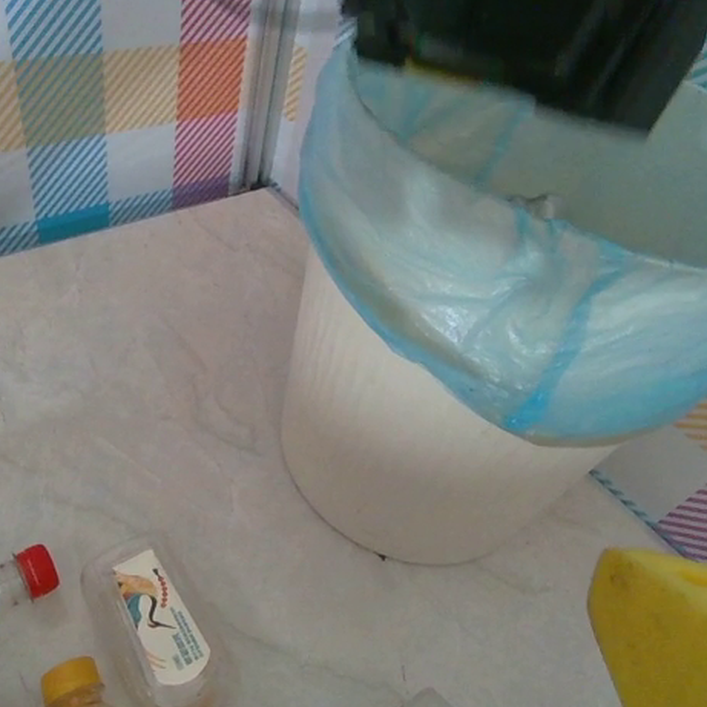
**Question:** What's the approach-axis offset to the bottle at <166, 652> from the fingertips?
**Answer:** That'd be 15.3 centimeters.

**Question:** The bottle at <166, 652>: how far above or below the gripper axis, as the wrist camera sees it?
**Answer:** Move 21.6 centimeters down.

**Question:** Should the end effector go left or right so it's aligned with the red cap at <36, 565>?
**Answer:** Confirmed: left.

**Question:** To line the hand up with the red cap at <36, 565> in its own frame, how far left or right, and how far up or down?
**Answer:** Move the gripper 14.9 centimeters left and 20.0 centimeters down.

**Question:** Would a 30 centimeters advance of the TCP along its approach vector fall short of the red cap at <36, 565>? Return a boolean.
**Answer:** False

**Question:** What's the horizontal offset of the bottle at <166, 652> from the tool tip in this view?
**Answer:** Maybe 6.4 centimeters left.

